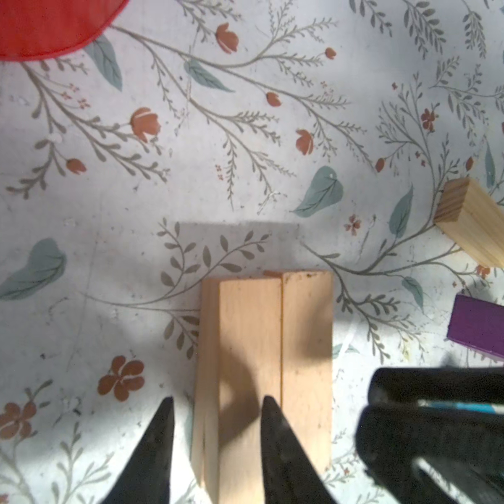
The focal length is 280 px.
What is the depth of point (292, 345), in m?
0.105
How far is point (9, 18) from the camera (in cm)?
8.1
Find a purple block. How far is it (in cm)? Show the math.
Position in the image: (489, 328)
Edge pixels: (487, 353), (500, 305)
Size in the image = √((500 - 487)² + (353 - 305)²) = 50 px
Physical size ≈ 2.9 cm
Depth = focal length × physical size / size in the image = 280 × 2.9 / 50 = 16.2 cm
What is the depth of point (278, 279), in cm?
10.3
